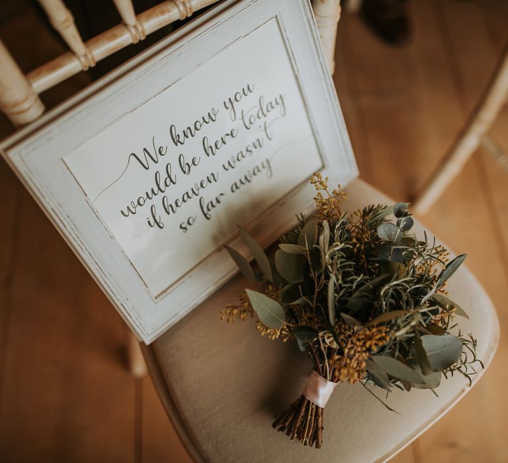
Q1. To pick up the pink ribbon wrap, how wide is it across?
A1. 3.5 centimeters

Q2. Which is more close to camera, the bouquet stem at (302, 422) or the chair leg at (135, 357)?
A2. the bouquet stem

Q3. Report the depth value at the bouquet.
A3. 68.1 centimeters

